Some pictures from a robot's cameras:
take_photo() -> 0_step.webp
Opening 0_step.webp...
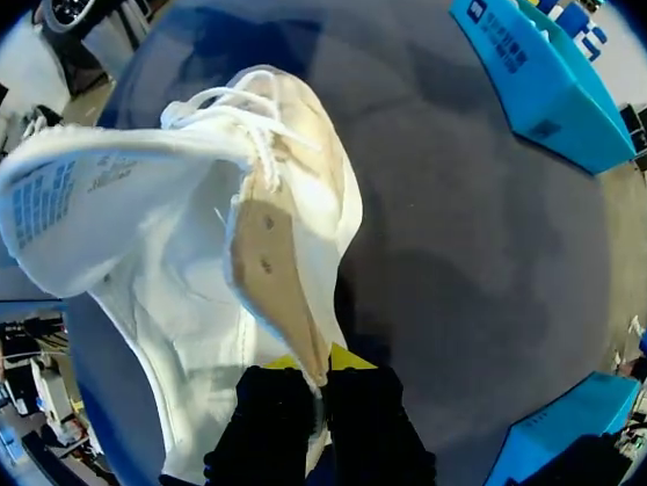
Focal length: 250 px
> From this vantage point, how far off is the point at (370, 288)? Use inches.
8.2
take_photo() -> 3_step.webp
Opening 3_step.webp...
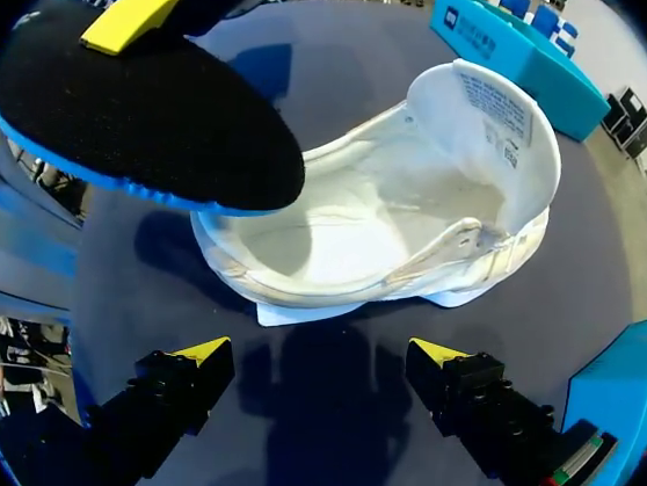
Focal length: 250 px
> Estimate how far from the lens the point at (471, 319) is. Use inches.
7.0
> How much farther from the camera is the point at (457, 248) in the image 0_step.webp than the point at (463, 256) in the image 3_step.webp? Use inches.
4.5
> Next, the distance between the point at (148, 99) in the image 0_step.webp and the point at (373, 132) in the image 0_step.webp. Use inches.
12.4
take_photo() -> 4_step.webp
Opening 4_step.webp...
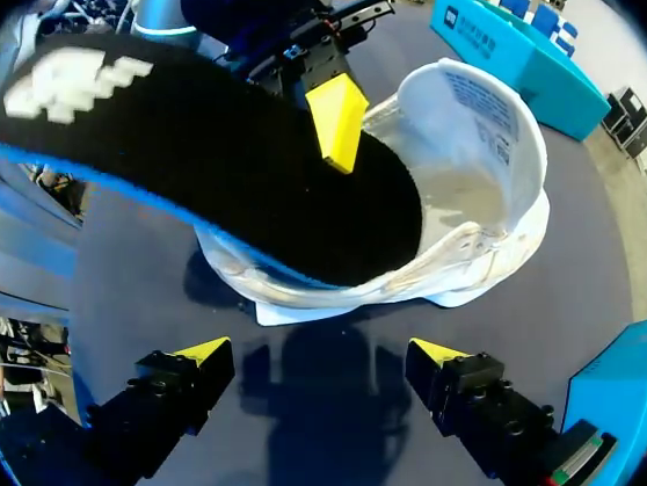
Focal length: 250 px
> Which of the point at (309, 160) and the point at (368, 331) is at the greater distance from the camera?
point at (368, 331)
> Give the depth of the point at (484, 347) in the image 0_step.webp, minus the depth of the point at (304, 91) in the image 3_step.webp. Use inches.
-2.8
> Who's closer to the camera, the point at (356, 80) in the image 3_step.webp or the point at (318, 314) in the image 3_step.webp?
point at (318, 314) in the image 3_step.webp
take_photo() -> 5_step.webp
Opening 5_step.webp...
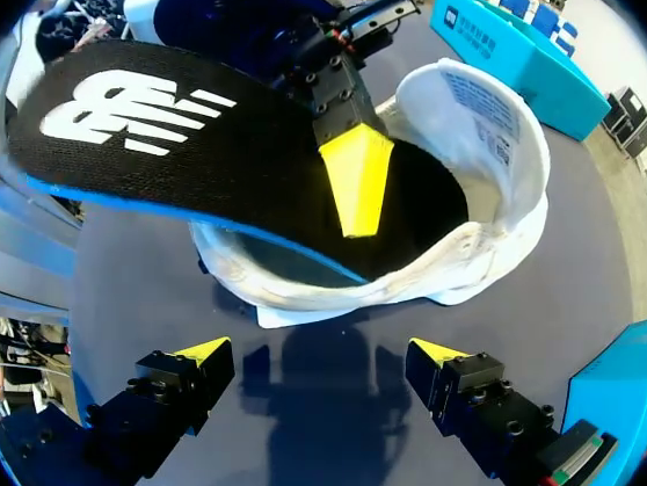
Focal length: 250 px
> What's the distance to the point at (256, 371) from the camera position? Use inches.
6.7
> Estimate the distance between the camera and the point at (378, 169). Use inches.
3.3
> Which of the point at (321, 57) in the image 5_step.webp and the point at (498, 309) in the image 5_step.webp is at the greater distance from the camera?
point at (498, 309) in the image 5_step.webp
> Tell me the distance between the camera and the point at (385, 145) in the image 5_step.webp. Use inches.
3.3
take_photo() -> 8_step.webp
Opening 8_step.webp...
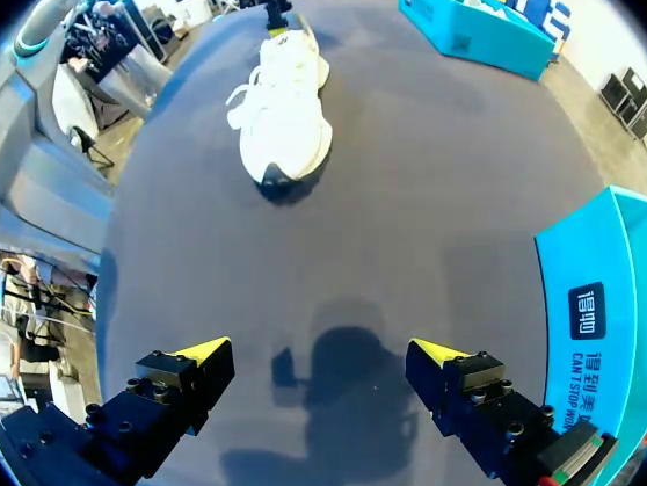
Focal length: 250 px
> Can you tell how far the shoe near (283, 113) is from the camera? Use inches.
8.6
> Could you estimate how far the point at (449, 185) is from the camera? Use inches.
10.1
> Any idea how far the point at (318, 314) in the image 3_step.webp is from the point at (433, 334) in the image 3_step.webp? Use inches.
3.8
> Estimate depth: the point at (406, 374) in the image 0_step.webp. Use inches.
7.8
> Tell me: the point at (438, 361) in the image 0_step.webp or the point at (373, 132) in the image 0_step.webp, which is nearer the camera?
point at (438, 361) in the image 0_step.webp
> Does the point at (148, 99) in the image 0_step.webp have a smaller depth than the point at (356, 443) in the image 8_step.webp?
No.
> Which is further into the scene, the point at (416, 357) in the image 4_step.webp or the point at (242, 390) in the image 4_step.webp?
point at (242, 390) in the image 4_step.webp
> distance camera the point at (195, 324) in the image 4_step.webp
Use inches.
7.2
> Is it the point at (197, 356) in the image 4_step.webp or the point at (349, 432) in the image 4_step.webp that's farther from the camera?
point at (349, 432) in the image 4_step.webp
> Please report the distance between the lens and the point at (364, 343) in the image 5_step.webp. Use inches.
7.0
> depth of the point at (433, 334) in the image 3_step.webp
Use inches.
6.9
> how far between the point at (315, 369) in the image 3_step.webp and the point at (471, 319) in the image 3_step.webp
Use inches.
5.5
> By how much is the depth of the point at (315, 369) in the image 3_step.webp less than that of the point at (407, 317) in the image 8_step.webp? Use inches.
1.9
